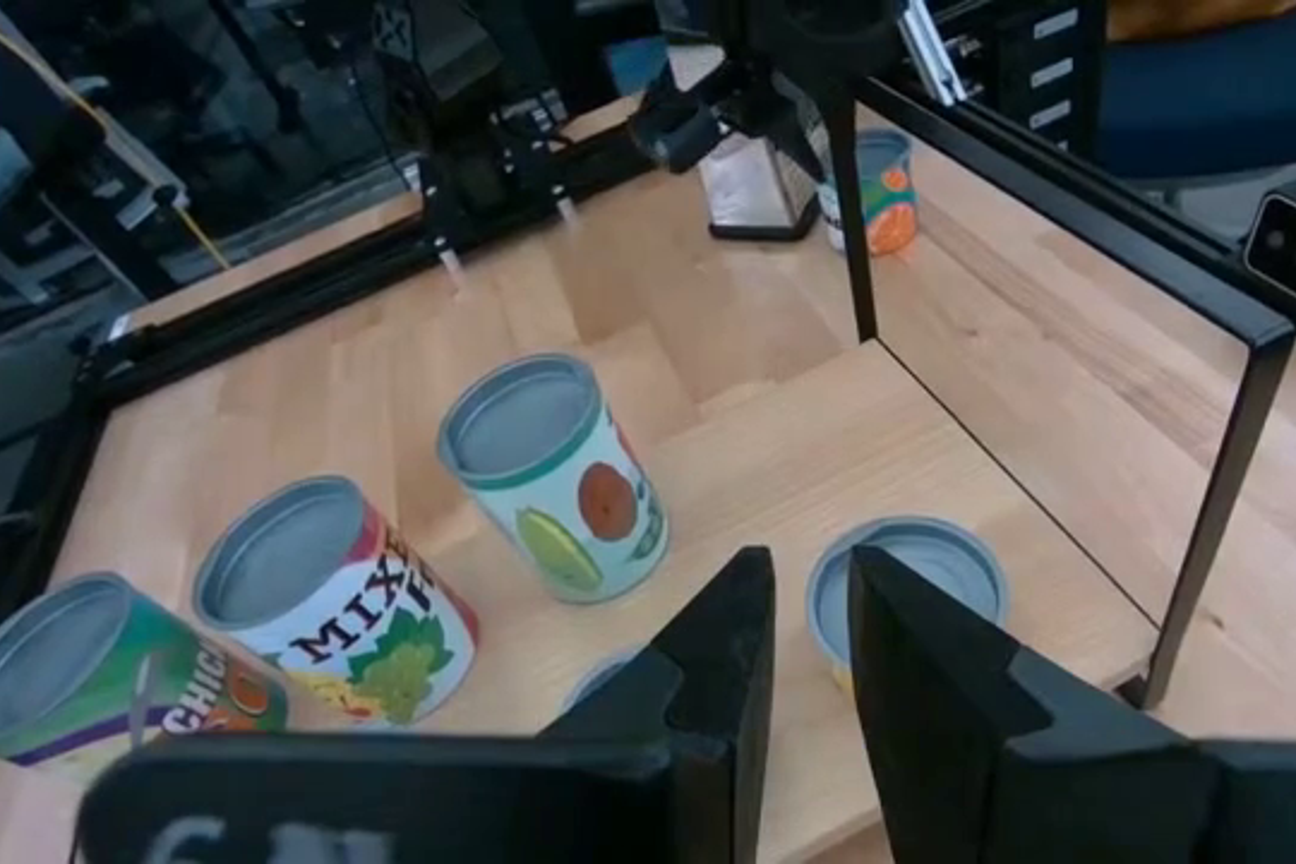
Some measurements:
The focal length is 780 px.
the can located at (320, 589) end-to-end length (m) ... 0.10
